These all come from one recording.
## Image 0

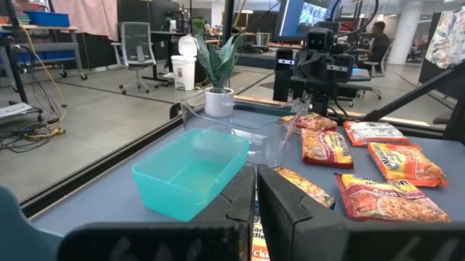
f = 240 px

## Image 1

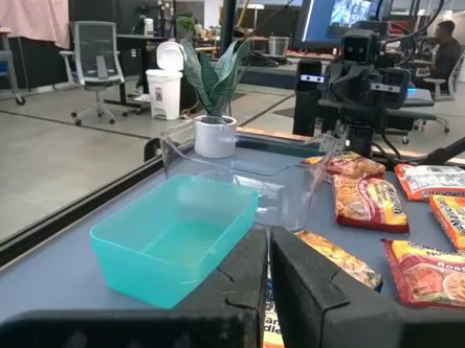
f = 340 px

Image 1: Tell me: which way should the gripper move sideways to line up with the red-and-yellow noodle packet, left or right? right
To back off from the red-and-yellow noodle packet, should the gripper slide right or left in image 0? left
